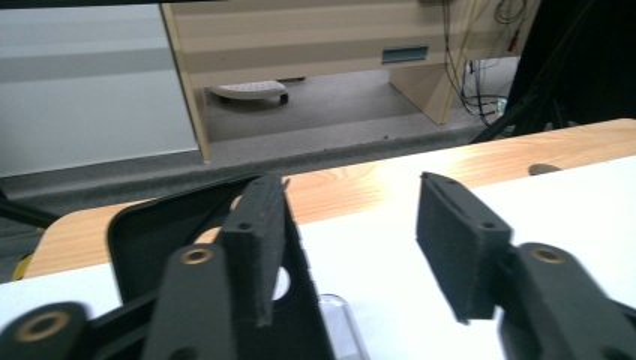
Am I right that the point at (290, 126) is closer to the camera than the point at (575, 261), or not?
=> no
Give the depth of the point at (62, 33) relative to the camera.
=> In camera coordinates, the point at (62, 33) has a depth of 99.4 centimeters.
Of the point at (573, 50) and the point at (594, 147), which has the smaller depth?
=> Looking at the point at (573, 50) and the point at (594, 147), what sits nearer the lens is the point at (594, 147).
